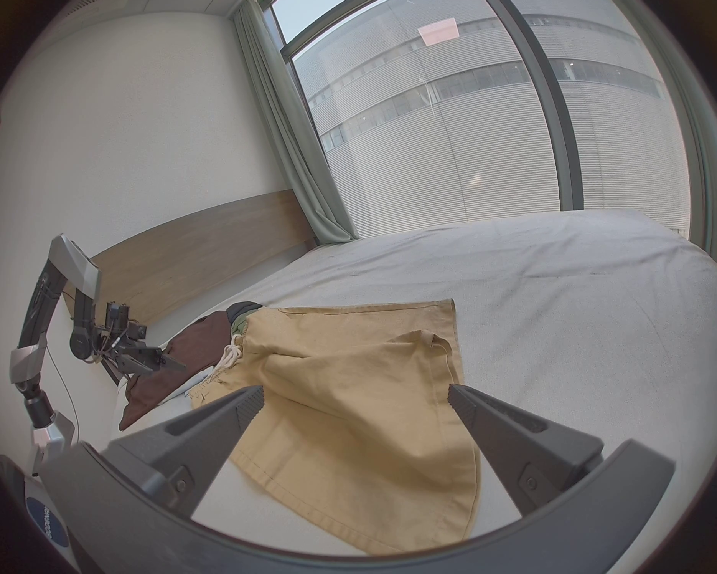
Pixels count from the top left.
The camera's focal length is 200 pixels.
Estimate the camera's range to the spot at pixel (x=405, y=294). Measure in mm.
424 mm
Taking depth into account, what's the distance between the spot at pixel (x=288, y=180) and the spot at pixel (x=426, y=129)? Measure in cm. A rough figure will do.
91 cm
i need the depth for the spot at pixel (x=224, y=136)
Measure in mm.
920 mm
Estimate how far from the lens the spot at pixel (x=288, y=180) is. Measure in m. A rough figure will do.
1.19 m
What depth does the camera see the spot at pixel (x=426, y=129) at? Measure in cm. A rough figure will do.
91 cm
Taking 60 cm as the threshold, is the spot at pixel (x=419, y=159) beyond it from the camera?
Yes
